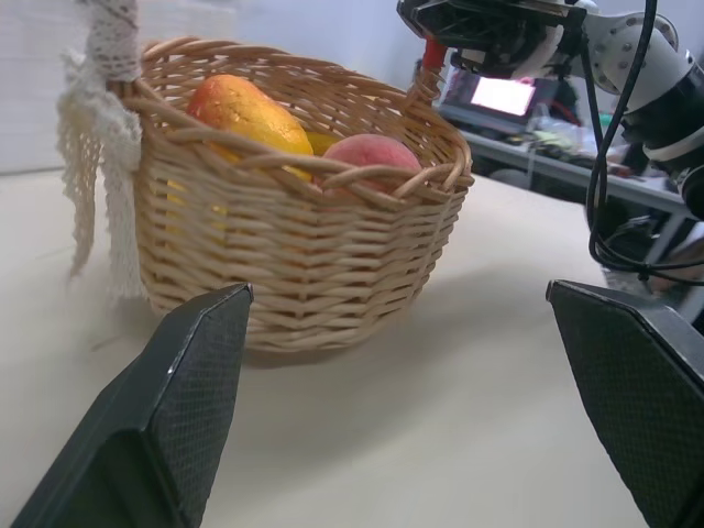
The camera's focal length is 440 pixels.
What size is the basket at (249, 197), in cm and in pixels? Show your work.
True size ≈ 15.7 cm
Endpoints: (133, 180), (453, 227)
Apparent size = √((453 − 133)² + (227 − 180)²) = 323 px
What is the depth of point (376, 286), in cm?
21.4
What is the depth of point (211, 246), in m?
0.18
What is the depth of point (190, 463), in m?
0.07
